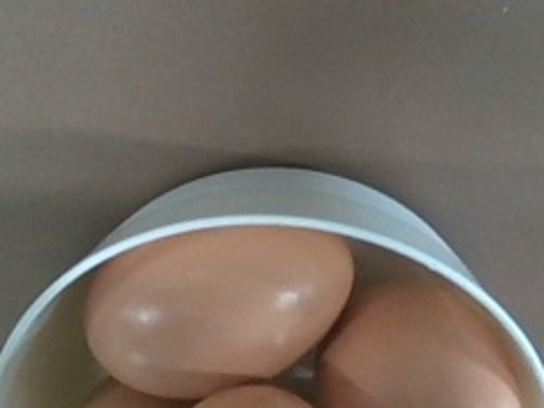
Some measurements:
Should a person facing the camera turn left to look at the bowl at (47, 372)?
Answer:
no
With x increasing rightward, is the step dx from the bowl at (47, 372) to the image centre positive?
Answer:
yes
